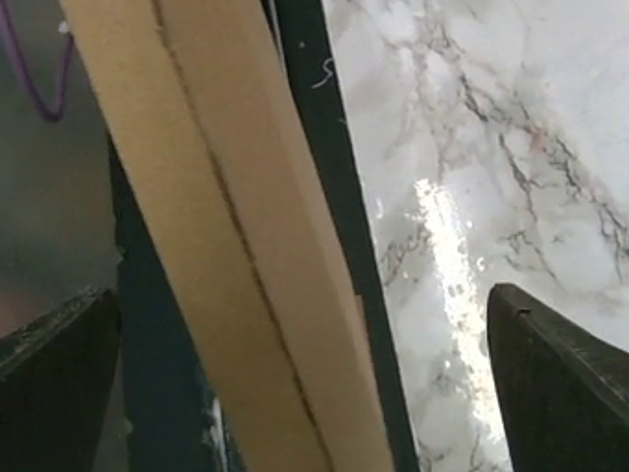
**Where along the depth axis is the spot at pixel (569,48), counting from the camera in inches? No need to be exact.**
13 inches.

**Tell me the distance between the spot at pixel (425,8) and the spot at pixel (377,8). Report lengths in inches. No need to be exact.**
1 inch.

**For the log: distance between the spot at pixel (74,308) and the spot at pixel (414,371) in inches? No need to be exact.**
9 inches.

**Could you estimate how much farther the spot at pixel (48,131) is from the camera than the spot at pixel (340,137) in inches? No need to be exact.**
5 inches.

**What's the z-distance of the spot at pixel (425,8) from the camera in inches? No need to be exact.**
15 inches.

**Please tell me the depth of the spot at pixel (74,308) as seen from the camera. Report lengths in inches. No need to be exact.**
5 inches.

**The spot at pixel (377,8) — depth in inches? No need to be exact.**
16 inches.

